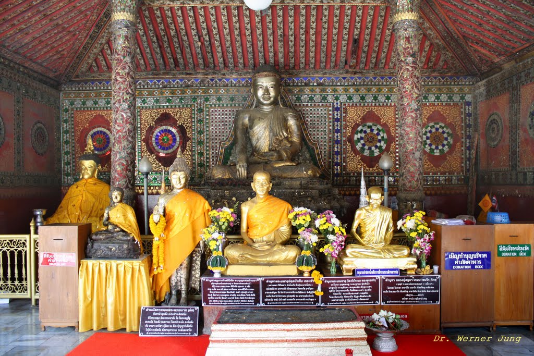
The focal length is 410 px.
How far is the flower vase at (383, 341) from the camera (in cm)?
434.4
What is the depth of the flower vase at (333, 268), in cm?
529.7
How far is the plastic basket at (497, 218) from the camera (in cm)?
537.1
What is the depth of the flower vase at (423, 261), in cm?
527.7
